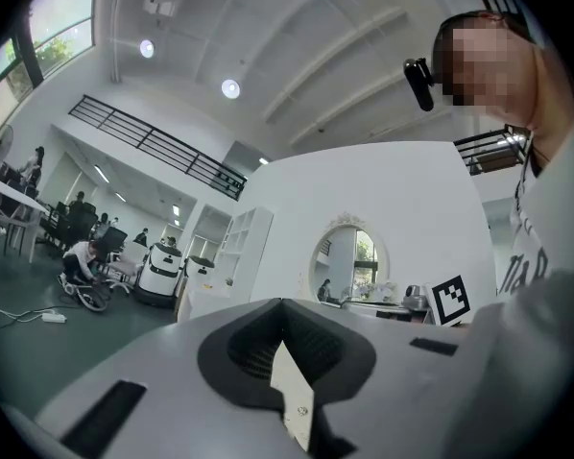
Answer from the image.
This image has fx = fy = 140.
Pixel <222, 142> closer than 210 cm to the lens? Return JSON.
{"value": false}
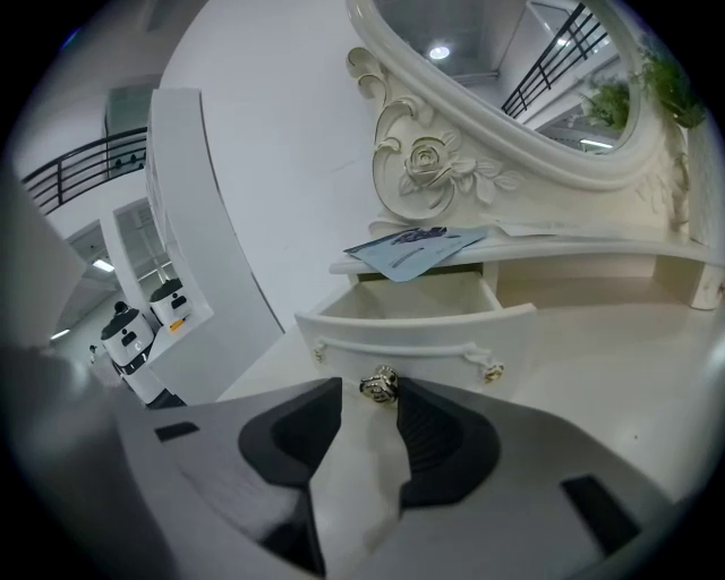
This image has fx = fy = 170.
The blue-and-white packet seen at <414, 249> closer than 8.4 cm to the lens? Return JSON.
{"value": false}
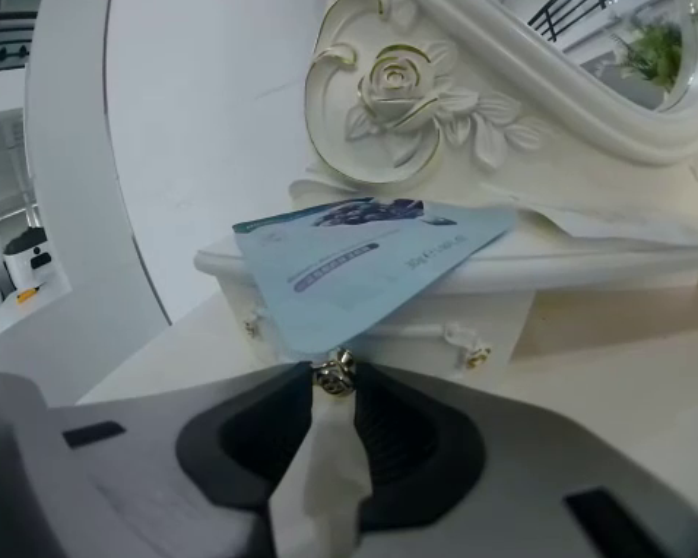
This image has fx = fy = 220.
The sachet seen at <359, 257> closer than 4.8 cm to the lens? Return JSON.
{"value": false}
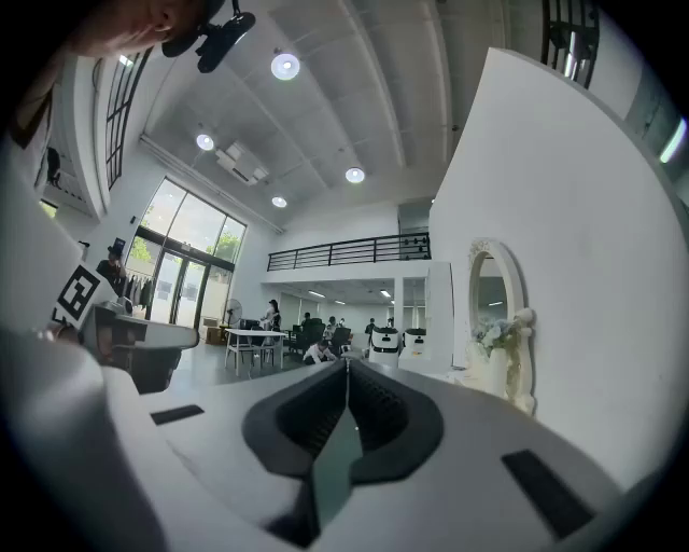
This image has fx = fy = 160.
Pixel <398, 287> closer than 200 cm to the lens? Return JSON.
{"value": false}
